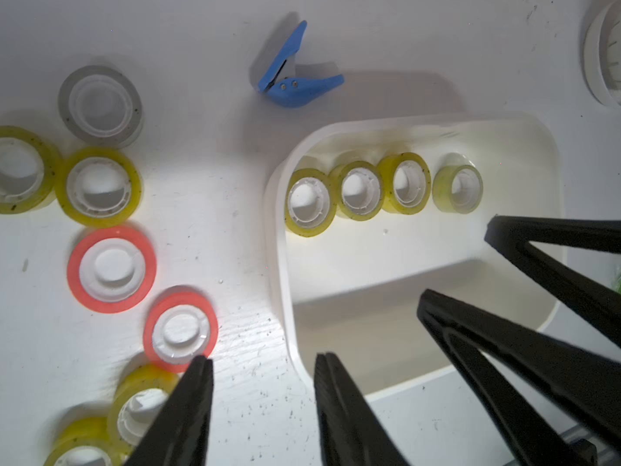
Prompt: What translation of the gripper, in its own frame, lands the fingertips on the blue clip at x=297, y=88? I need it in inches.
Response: right: 0.9 inches, then up: 2.3 inches, then forward: 6.4 inches

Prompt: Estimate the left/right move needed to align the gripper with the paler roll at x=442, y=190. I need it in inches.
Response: right: 6.2 inches

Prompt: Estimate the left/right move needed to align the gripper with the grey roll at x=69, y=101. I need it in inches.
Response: left: 4.8 inches

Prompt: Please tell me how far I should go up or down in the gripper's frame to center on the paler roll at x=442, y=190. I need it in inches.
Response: down: 1.0 inches

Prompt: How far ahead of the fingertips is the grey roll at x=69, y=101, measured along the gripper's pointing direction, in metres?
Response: 0.123 metres

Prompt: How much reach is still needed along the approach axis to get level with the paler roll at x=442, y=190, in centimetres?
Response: 17.8 centimetres

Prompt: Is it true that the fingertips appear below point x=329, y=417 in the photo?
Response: no

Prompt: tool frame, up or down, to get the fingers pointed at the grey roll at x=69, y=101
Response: up

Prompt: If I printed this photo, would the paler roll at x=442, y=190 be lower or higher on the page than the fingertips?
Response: higher

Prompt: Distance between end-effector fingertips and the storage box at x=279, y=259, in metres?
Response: 0.074 metres

